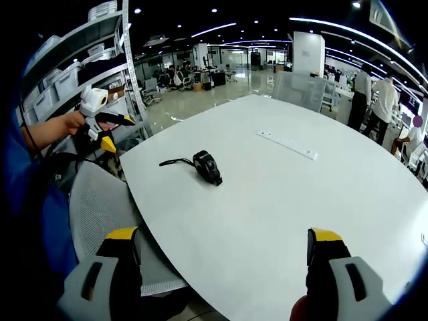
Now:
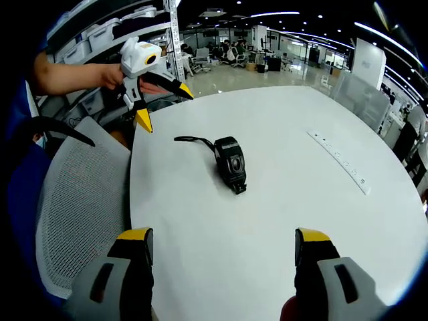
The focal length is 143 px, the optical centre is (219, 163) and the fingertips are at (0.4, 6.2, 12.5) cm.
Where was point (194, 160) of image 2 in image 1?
[180, 174]
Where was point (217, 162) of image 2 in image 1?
[198, 171]
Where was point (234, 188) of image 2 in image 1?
[214, 182]
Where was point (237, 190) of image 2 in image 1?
[216, 183]
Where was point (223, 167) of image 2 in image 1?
[203, 171]
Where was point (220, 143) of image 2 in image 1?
[197, 156]
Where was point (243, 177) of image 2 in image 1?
[218, 173]
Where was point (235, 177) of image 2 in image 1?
[213, 174]
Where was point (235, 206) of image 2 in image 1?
[218, 194]
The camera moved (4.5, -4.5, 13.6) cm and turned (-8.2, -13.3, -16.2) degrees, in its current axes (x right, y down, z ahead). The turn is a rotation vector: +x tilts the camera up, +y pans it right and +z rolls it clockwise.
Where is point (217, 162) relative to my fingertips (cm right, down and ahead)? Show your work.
In image 1: (198, 171)
Lens distortion: too large to triangulate
Depth by eye ≈ 31.2 cm
Right of the camera = (x - centre x) * depth / focal length = (217 - 219) * 31.2 / 143 = -0.4 cm
Down from the camera = (y - centre y) * depth / focal length = (162 - 163) * 31.2 / 143 = -0.2 cm
Offset = (right, down, depth) - fingertips = (-0.4, -0.2, 31.2) - (0.4, 6.2, 12.5) = (-0.8, -6.4, 18.7) cm
Between the fingers? no
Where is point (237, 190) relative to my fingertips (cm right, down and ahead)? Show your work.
In image 1: (216, 183)
Lens distortion: small
With the camera's turn undone = (216, 183) rotated by (8.2, 13.3, 16.2) degrees = (246, 166)
Parallax in y = 166 - 190 = -24 px
Pixels from centre = 166 - 163 = 3 px
Depth = (focal length * move down - pixels from centre * move ahead) / parallax = (143 * (-4.5) - 3 * 13.6) / (-24) = (-643.5 - 40.8) / (-24) = -684.3 / (-24) = 28.5 cm
Right of the camera = (x - centre x) * depth / focal length = (237 - 219) * 28.5 / 143 = 3.6 cm
Down from the camera = (y - centre y) * depth / focal length = (190 - 163) * 28.5 / 143 = 5.4 cm
Offset = (right, down, depth) - fingertips = (3.6, 5.4, 28.5) - (0.4, 6.2, 12.5) = (3.2, -0.8, 16.0) cm
Between the fingers? no
